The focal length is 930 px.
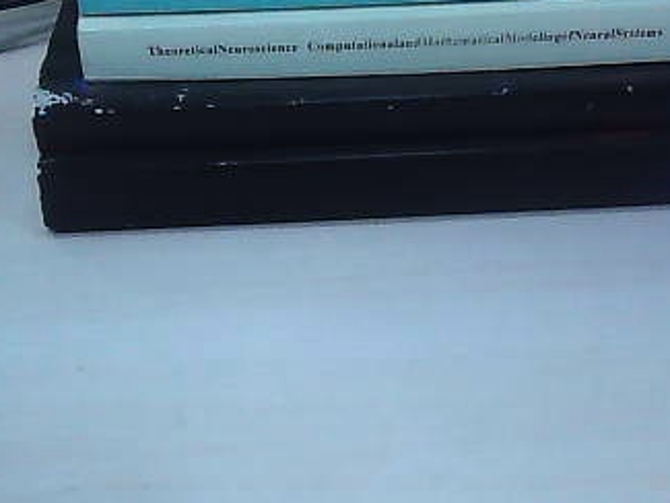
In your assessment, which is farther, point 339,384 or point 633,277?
point 633,277

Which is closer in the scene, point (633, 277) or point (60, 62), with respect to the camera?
point (633, 277)

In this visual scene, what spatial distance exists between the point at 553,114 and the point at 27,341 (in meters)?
0.22

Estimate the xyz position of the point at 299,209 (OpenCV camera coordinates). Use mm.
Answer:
(-14, -17, 382)

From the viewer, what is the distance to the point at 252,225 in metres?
0.38

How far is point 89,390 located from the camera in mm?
298

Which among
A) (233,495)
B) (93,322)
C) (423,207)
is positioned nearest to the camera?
(233,495)

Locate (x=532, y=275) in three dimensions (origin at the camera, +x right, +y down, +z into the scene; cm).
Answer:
(7.4, 0.9, 35.7)

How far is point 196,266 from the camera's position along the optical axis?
357 millimetres

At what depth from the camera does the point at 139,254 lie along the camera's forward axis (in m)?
0.36

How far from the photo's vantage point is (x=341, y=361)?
0.31 m

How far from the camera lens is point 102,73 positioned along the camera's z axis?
0.38 meters

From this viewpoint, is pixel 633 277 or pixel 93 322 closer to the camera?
pixel 93 322

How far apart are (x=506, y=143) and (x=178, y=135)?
0.13 m

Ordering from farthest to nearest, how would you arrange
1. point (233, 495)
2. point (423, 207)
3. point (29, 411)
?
point (423, 207) > point (29, 411) > point (233, 495)

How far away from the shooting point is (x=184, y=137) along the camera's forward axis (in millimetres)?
371

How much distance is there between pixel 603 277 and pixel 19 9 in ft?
1.28

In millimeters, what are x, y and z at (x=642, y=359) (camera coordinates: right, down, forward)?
(102, 36, 319)

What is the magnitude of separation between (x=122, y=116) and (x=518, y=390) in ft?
0.60

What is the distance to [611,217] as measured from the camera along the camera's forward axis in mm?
393

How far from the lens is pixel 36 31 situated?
545 millimetres

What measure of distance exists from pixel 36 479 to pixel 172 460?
0.04 metres

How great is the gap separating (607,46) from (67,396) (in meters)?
0.26
